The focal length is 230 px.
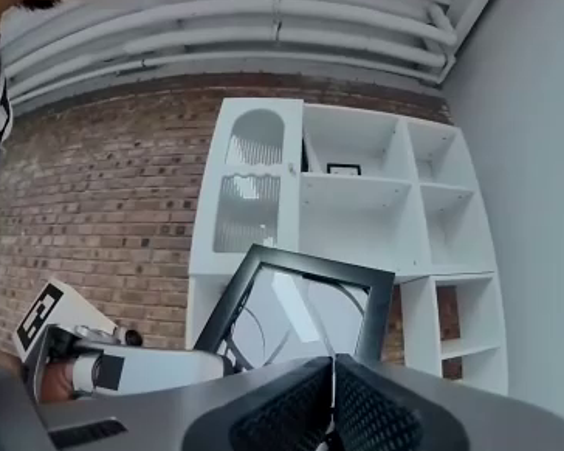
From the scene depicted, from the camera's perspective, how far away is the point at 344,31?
1072 mm

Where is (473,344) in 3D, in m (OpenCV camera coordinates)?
(0.650, 0.423, 0.584)

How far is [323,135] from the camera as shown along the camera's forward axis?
928mm

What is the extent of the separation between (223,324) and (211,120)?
1.240 meters

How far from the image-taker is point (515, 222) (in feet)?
2.381

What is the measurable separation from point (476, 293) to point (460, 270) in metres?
0.183

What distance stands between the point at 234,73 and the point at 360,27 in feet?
2.533

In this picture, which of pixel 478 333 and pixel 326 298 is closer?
pixel 326 298

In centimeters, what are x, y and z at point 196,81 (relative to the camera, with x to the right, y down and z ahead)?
(-54.0, -85.1, 129.9)

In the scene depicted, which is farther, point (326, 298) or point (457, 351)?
point (457, 351)

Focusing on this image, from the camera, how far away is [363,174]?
0.964 metres

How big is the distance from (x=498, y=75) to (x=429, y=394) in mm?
1506

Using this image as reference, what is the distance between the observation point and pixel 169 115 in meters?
1.205

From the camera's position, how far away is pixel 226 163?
28.64 inches

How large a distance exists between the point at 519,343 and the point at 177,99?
6.969 feet

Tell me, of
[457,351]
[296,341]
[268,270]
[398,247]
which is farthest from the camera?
[398,247]

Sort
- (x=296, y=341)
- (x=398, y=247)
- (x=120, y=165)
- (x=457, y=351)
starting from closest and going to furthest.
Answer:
1. (x=296, y=341)
2. (x=457, y=351)
3. (x=398, y=247)
4. (x=120, y=165)

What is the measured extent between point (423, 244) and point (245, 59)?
1470 millimetres

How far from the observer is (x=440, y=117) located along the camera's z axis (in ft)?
3.910

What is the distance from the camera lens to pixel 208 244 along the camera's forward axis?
25.21 inches

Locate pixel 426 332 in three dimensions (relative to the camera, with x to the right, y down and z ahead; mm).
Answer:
(429, 329, 580)

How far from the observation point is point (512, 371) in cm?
62.0

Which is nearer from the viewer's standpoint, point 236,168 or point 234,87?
point 236,168
